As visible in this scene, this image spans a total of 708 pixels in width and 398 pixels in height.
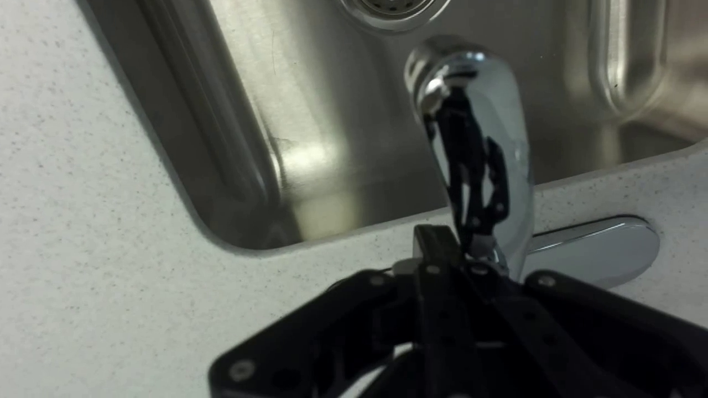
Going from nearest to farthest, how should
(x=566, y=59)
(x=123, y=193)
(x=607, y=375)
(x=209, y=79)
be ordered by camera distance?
(x=607, y=375) → (x=123, y=193) → (x=209, y=79) → (x=566, y=59)

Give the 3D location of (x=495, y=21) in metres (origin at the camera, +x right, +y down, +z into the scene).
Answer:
(0.129, -0.165, 0.374)

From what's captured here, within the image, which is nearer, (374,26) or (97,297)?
(97,297)

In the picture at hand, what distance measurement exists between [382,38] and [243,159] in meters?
0.17

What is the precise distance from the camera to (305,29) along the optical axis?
37.1cm

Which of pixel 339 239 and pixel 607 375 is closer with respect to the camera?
pixel 607 375

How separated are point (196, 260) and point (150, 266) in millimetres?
34

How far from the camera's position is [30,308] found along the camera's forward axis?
0.31 m

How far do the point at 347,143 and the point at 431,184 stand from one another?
98 millimetres

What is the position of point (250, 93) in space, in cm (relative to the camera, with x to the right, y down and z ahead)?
(-10.0, -10.1, 38.5)

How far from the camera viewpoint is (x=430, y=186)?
37.6 cm

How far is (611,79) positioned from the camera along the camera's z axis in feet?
1.25

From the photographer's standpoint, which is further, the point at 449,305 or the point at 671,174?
the point at 671,174

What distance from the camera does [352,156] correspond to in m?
0.42

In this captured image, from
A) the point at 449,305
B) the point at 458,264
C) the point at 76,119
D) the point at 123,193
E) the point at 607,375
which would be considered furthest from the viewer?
the point at 123,193

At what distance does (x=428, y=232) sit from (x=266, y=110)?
28.1cm

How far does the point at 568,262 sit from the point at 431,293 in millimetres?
236

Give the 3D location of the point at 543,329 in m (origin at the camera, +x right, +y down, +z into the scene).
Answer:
(0.043, 0.029, 0.092)

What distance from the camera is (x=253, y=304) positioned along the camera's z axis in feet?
1.04

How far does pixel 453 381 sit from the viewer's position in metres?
0.07

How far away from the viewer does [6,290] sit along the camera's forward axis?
30.1 centimetres

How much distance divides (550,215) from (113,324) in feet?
1.13

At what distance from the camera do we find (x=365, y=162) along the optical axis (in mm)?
421
